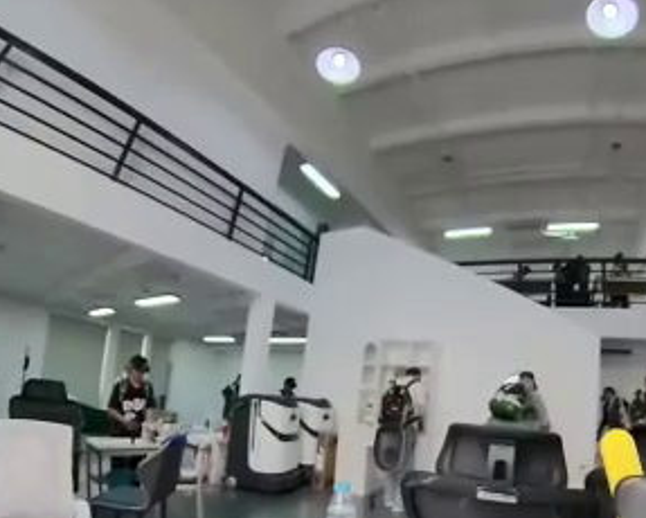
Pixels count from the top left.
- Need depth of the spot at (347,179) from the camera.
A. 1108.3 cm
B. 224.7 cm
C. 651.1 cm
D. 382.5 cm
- C
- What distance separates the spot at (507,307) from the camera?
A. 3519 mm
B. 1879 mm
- A
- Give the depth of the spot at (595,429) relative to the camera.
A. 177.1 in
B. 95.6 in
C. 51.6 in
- B
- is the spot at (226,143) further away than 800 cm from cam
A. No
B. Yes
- A
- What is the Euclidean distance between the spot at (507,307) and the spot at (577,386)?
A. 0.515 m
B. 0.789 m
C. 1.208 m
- C
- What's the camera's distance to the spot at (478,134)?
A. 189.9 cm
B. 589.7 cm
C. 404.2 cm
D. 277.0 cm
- B
